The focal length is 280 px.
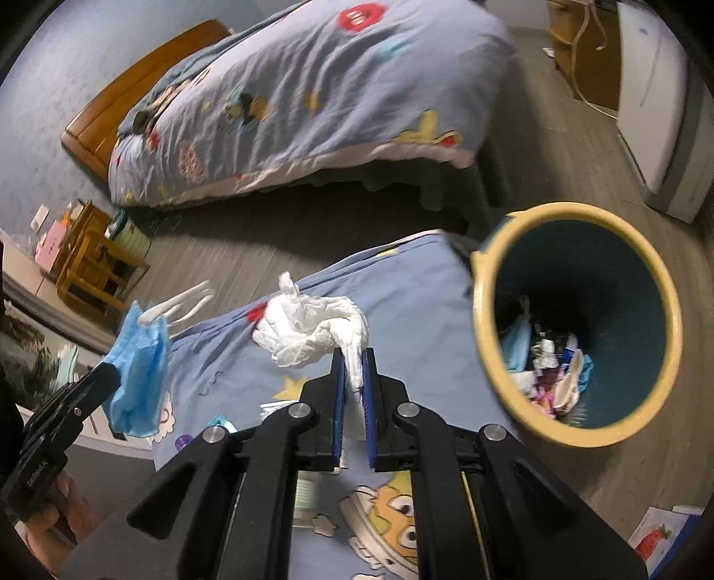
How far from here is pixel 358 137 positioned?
1.049 feet

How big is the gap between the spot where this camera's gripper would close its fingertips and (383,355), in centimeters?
15.1

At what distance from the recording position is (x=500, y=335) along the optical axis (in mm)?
355

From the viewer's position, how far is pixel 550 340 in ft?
1.08

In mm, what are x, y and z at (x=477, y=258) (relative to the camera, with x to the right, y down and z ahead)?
(126, -35, 257)

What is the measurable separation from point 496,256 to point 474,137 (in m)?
0.13

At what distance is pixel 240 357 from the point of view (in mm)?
341

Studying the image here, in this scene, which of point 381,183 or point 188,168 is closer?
point 381,183

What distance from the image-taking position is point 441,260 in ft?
0.98

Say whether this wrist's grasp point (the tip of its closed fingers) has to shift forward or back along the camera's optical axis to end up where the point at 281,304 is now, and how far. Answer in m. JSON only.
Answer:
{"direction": "forward", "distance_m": 0.021}

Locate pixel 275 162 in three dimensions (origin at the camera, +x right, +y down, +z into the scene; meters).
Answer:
(-0.159, -0.266, 0.499)

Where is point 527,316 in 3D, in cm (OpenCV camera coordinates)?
(25.4, 3.5, 34.1)

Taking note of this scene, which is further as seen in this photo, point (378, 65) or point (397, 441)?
point (378, 65)

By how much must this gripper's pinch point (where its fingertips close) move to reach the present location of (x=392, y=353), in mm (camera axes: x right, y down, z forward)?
(39, 25, 144)

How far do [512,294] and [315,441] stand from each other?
354 millimetres

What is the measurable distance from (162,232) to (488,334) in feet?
5.36

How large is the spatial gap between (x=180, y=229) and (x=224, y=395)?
3.770 feet

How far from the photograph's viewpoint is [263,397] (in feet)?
1.00

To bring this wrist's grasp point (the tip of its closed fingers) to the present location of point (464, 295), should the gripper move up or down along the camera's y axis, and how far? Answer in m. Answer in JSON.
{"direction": "up", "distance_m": 0.033}

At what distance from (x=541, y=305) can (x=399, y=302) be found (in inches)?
9.83

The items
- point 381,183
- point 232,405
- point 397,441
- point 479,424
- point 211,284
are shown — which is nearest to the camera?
point 397,441

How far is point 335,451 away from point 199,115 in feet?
2.58

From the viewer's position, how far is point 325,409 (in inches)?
3.14

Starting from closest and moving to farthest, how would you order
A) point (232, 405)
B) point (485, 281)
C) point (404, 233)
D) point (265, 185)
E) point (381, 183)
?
point (485, 281) < point (232, 405) < point (381, 183) < point (265, 185) < point (404, 233)

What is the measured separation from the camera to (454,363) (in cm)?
24.2

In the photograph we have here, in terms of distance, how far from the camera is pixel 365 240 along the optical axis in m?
0.67
